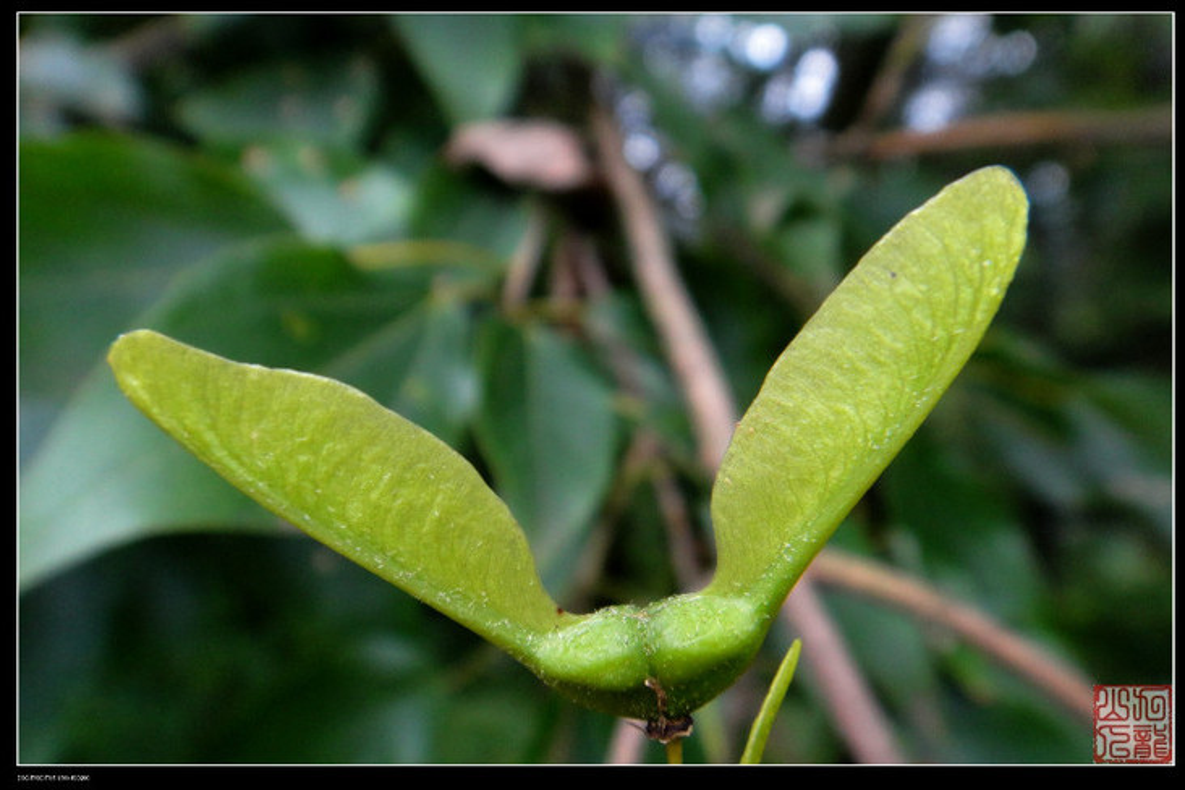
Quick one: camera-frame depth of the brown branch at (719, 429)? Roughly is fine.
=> 15 cm
